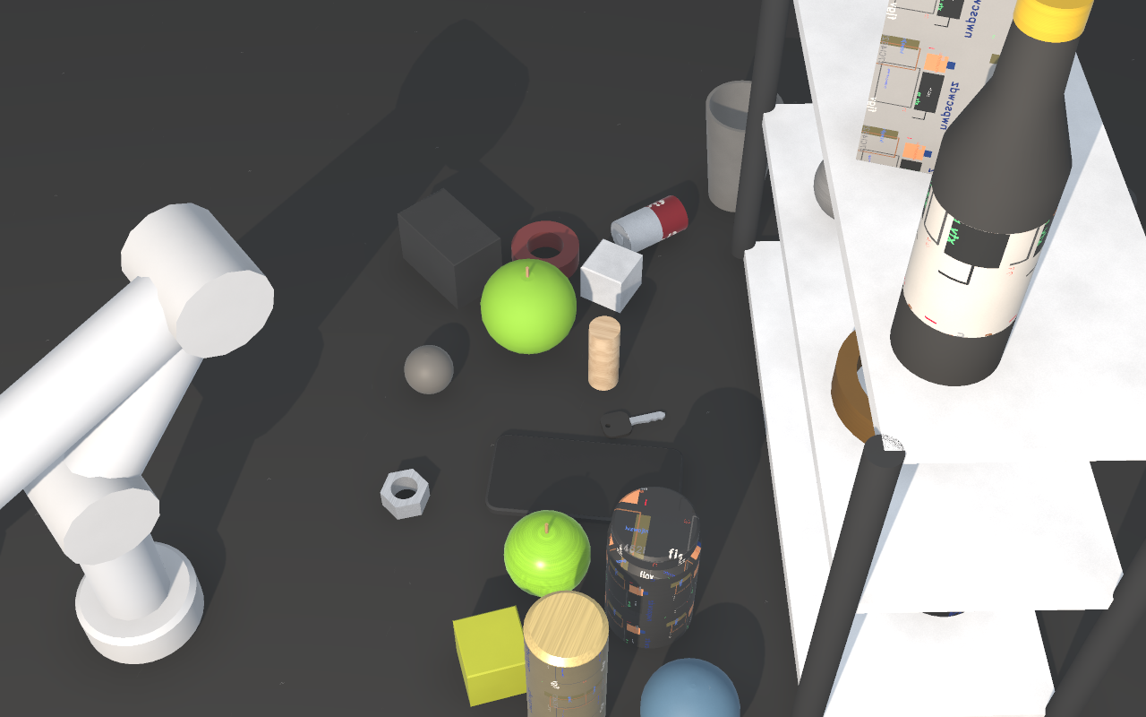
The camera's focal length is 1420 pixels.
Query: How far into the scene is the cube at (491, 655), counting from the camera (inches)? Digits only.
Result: 37.8
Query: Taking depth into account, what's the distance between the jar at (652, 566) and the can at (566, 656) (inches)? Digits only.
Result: 3.8
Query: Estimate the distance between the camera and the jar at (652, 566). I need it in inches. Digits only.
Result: 36.4
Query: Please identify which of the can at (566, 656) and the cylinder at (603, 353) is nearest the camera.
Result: can
